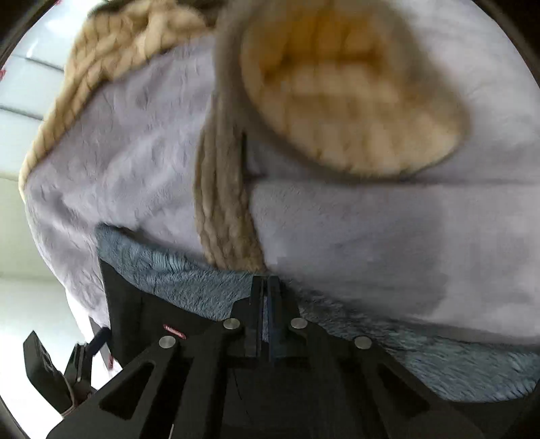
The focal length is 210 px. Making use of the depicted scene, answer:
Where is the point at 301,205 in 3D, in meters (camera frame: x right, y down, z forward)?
(0.017, -0.011, 0.099)

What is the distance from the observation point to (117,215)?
16.0cm

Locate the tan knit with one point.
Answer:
(354, 101)

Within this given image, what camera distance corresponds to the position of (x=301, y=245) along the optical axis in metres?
0.102

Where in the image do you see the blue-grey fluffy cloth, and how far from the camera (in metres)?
(176,274), 0.136 metres

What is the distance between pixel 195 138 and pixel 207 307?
110 millimetres

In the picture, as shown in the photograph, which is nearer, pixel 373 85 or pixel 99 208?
pixel 373 85

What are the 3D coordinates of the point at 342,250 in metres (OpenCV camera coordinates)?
(0.037, 0.010, 0.093)

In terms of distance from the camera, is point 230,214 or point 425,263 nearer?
point 425,263

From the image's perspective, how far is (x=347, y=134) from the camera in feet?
0.273

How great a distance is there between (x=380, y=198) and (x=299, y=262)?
51mm

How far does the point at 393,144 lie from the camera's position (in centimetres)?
7.6

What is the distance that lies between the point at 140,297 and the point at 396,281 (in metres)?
0.196

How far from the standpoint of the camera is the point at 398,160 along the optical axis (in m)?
0.076

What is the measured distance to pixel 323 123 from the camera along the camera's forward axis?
0.278ft

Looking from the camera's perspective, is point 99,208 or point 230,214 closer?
point 230,214

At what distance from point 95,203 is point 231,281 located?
0.581 feet

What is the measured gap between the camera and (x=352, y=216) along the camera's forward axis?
8.8 cm

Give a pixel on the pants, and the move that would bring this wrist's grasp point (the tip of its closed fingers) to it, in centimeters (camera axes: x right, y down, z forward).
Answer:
(135, 314), offset (-12.6, 4.6, 3.0)

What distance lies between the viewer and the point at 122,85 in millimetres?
154
